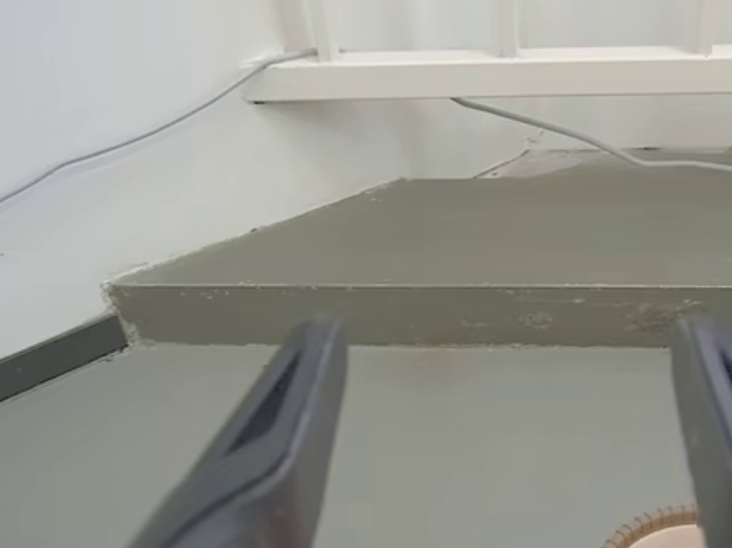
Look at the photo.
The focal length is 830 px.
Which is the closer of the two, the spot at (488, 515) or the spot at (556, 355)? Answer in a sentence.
For the spot at (488, 515) versus the spot at (556, 355), closer to the camera is the spot at (488, 515).
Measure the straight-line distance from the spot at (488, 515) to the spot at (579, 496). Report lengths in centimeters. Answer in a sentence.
Measured in 3D, the distance from the spot at (488, 515) to the spot at (579, 496) is 7.7 centimetres.
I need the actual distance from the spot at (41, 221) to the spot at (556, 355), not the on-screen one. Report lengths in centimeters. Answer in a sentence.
Between the spot at (41, 221) and the spot at (556, 355), the distance is 51.4 centimetres.
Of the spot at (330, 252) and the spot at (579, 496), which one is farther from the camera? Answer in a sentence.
Comparing the spot at (330, 252) and the spot at (579, 496), the more distant object is the spot at (330, 252).
